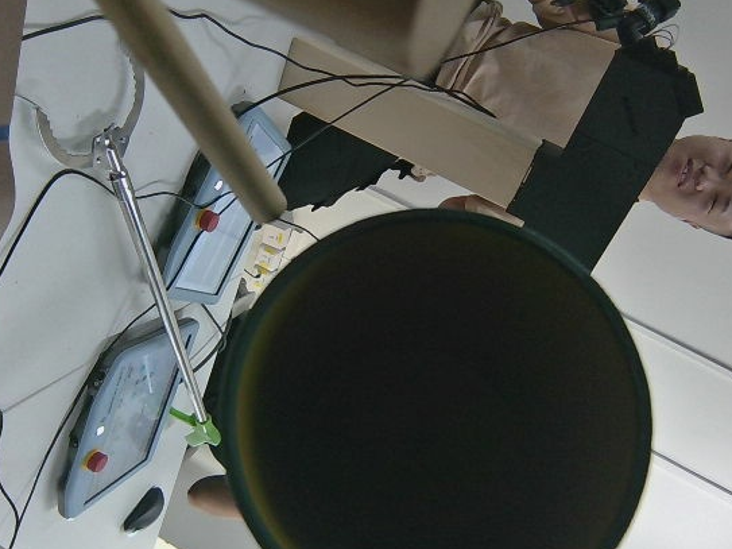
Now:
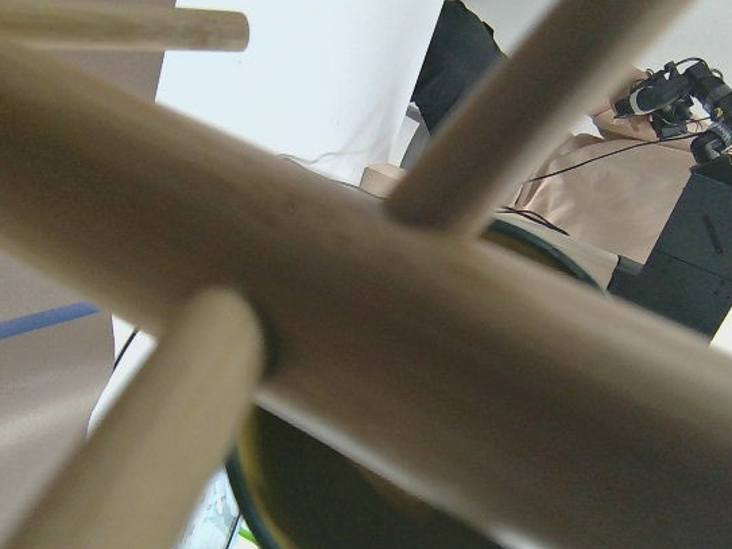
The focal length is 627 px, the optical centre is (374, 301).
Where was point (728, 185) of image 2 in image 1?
[649, 67]
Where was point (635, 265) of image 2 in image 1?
[557, 148]
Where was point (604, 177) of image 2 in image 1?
[539, 68]
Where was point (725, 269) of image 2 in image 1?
[640, 151]
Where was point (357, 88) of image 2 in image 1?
out of view
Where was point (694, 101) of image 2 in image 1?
out of view
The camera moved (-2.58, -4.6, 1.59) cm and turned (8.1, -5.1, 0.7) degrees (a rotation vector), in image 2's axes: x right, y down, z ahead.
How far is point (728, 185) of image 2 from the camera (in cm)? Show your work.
In image 1: (649, 67)
Lens distortion: small
Corrected for the turn = (649, 67) rotated by (-8.1, 5.1, -0.7) degrees = (703, 152)
Shift in y = 152 - 185 = -33 px
Pixels from centre = 152 - 301 = -149 px
Depth = (focal length × move down - pixels from centre × move ahead) / shift = (627 × (-4.6) - (-149) × 1.59) / (-33) = (-2884.2 - (-236.91)) / (-33) = -2647.29 / (-33) = 80.2 cm
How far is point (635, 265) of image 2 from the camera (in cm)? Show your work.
In image 1: (557, 148)
Lens distortion: small
Corrected for the turn = (557, 148) rotated by (-8.1, 5.1, -0.7) degrees = (613, 234)
Shift in y = 234 - 265 = -31 px
Pixels from centre = 234 - 301 = -67 px
Depth = (focal length × move down - pixels from centre × move ahead) / shift = (627 × (-4.6) - (-67) × 1.59) / (-31) = (-2884.2 - (-106.53)) / (-31) = -2777.67 / (-31) = 89.6 cm
